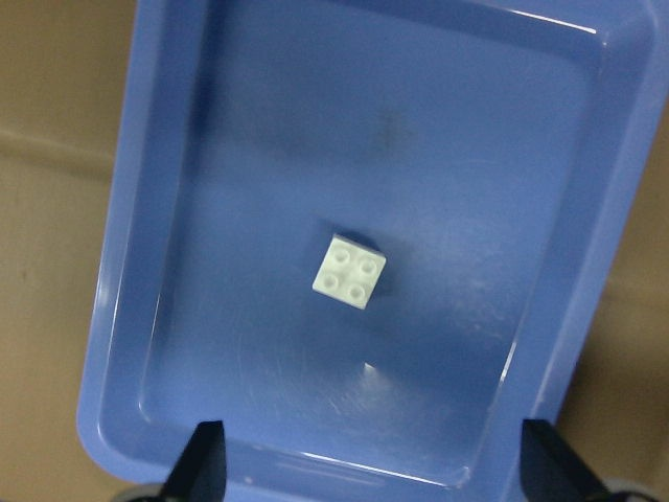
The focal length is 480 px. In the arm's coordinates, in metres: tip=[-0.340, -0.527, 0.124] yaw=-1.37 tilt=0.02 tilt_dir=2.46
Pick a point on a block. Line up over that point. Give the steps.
Block: pixel (351, 267)
Spot straight below the gripper: (362, 318)
Gap right in the image: about -0.006 m
Gap up in the image: about 0.036 m
Image right, in the arm's axes = (cos(yaw), sin(yaw)) = (cos(-1.37), sin(-1.37)) = (0.199, -0.980)
Image up, in the arm's axes = (-sin(yaw), cos(yaw)) = (0.980, 0.199)
Move = gap right * image right + gap up * image up = -0.006 * (0.199, -0.980) + 0.036 * (0.980, 0.199) = (0.034, 0.013) m
Target = tip + move = (-0.340, -0.527) + (0.034, 0.013) = (-0.306, -0.514) m
Distance to move = sqrt(0.034^2 + 0.013^2) = 0.036 m
Lined up before moving (within 0.02 m)? 0.036 >= 0.02, so no
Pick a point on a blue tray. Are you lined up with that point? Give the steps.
Blue tray: pixel (467, 138)
Spot straight below the gripper: (362, 318)
Gap right in the image: about 0.062 m
Gap up in the image: about 0.106 m
Image right, in the arm's axes = (cos(yaw), sin(yaw)) = (cos(-1.37), sin(-1.37)) = (0.199, -0.980)
Image up, in the arm's axes = (-sin(yaw), cos(yaw)) = (0.980, 0.199)
Move = gap right * image right + gap up * image up = 0.062 * (0.199, -0.980) + 0.106 * (0.980, 0.199) = (0.116, -0.040) m
Target = tip + move = (-0.340, -0.527) + (0.116, -0.040) = (-0.224, -0.567) m
Distance to move = sqrt(0.116^2 + (-0.040)^2) = 0.123 m
Lined up (within 0.02 m)? 0.123 >= 0.02, so no
